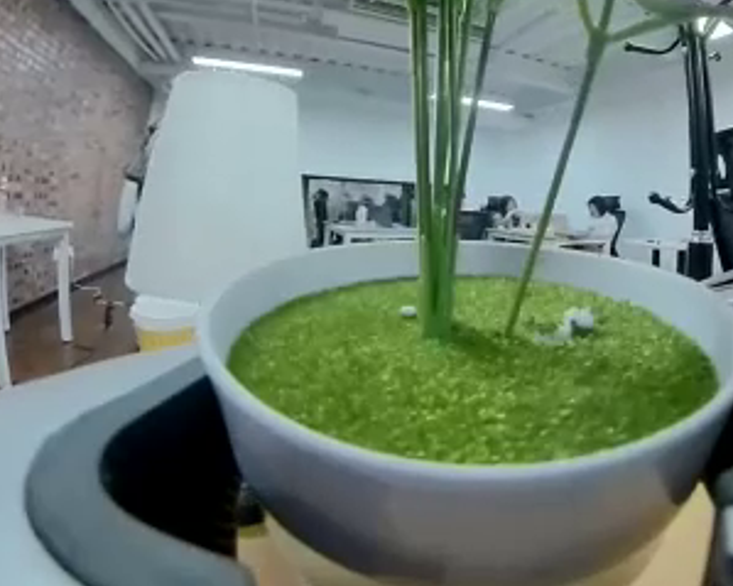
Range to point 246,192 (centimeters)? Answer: approx. 28 centimeters
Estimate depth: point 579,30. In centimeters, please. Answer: approx. 274 centimeters
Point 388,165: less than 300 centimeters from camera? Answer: nope
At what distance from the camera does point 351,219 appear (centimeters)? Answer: approx. 430 centimeters
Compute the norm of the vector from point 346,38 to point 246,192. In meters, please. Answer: approx. 3.76 meters
